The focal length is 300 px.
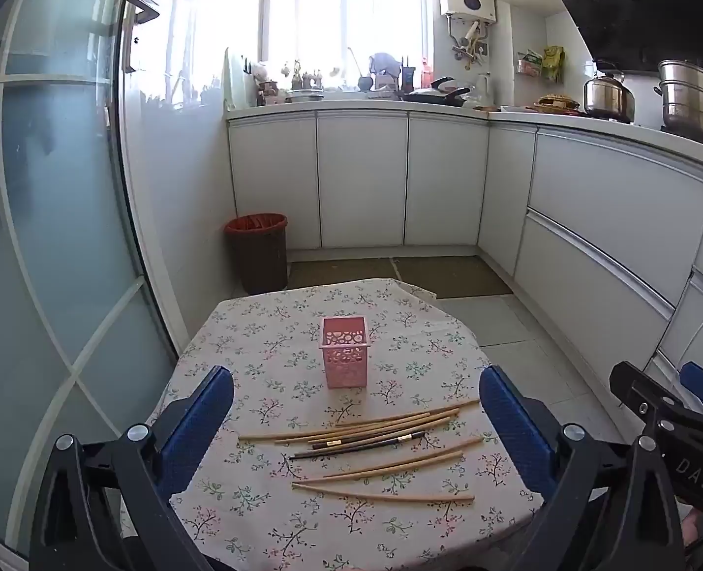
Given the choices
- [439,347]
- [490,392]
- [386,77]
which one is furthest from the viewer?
[386,77]

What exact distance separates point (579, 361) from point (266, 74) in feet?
6.910

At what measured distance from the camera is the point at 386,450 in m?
0.391

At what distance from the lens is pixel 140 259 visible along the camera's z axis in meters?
0.458

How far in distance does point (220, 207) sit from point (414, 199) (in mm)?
879

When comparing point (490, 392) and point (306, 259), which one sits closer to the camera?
point (490, 392)

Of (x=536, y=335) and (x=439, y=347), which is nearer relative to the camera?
(x=439, y=347)

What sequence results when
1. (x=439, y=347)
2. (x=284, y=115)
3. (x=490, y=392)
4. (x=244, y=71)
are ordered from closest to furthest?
(x=490, y=392) < (x=439, y=347) < (x=284, y=115) < (x=244, y=71)

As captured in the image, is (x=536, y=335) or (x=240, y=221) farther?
(x=240, y=221)

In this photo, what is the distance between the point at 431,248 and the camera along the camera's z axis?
60.22 inches

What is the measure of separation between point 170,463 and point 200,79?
118.2 cm

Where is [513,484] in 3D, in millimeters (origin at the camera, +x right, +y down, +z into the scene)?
(224, 278, 312)

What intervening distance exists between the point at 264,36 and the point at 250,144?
1018mm

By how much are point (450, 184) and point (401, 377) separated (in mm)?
1121

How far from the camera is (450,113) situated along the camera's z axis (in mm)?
1164

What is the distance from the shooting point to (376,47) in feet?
4.959

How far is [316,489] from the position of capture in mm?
333

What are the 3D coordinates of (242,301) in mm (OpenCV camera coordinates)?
(-277, 40, 740)

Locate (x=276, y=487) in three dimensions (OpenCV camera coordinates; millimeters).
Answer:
(-103, 272, 336)

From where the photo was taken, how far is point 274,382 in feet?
1.678

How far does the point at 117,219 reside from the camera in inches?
15.76

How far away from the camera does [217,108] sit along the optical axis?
3.293 ft

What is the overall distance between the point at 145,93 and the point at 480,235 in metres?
1.537
